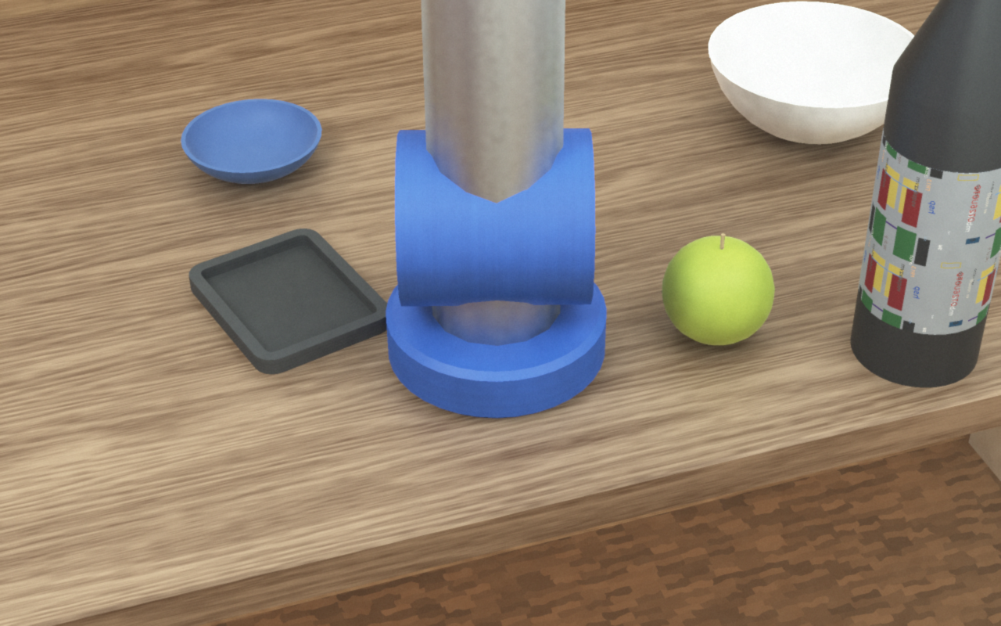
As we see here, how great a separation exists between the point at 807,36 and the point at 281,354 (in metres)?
0.504

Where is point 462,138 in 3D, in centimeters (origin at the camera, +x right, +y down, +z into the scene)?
(-2.0, -9.3, 88.3)

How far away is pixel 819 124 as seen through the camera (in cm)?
114.1

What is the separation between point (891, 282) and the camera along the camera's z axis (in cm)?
94.7

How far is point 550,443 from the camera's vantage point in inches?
37.14

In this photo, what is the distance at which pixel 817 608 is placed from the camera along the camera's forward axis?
188.1cm

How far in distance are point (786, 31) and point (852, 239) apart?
223mm

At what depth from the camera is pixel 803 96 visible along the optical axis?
123.7 centimetres

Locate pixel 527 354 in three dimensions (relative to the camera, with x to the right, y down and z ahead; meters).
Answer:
(0.015, 0.024, 0.951)

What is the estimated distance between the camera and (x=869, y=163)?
3.843ft

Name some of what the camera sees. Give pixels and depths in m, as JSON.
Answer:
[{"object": "bowl", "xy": [808, 68], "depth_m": 1.252}]

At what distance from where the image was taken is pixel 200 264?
1.063m

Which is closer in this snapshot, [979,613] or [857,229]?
[857,229]

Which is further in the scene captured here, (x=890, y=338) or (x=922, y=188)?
(x=890, y=338)

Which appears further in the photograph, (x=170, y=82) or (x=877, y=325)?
(x=170, y=82)

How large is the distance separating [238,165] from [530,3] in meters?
0.384

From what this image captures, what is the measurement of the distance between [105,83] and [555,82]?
1.672 ft

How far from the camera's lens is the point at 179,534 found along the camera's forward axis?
888 millimetres
